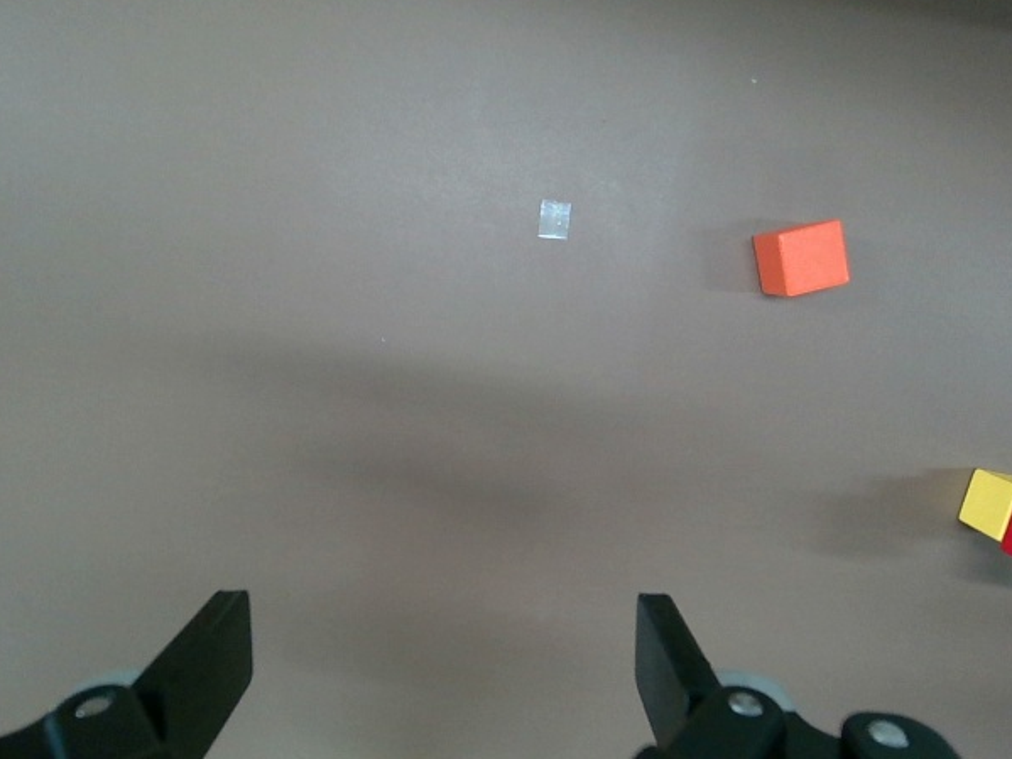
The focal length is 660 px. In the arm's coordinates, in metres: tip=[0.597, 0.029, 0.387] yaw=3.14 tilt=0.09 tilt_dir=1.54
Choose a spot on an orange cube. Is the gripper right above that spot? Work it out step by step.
Orange cube: pixel (798, 259)
Going straight down, the gripper lands at: (475, 353)
Gap right in the picture ≈ 0.248 m
Gap up in the picture ≈ 0.074 m
Picture right, in the arm's axes = (cos(yaw), sin(yaw)) = (cos(3.14), sin(3.14)) = (-1.000, 0.002)
Picture up, in the arm's axes = (-sin(yaw), cos(yaw)) = (-0.002, -1.000)
Move = gap right × picture right + gap up × picture up = 0.248 × (-1.000, 0.002) + 0.074 × (-0.002, -1.000) = (-0.248, -0.074) m
Goal = tip + move = (0.597, 0.029) + (-0.248, -0.074) = (0.349, -0.045) m
Length of the move = √((-0.248)² + (-0.074)²) = 0.259 m
Lined up (within 0.02 m)? 0.259 ≥ 0.02, so no
